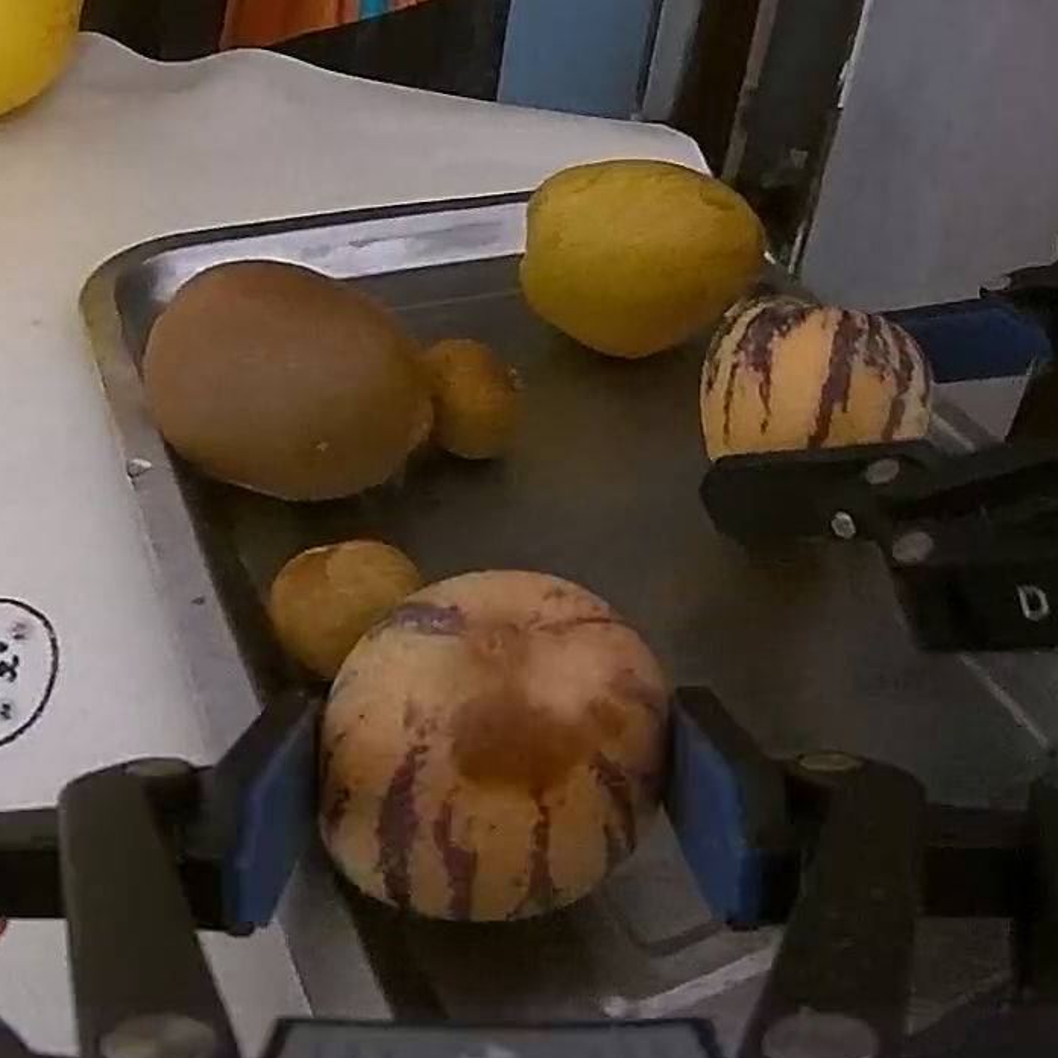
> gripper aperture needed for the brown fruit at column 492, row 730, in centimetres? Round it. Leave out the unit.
4
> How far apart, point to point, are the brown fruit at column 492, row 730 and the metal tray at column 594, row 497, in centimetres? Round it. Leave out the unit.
13
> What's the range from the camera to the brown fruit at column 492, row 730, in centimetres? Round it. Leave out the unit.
14
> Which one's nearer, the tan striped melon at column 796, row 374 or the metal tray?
tan striped melon
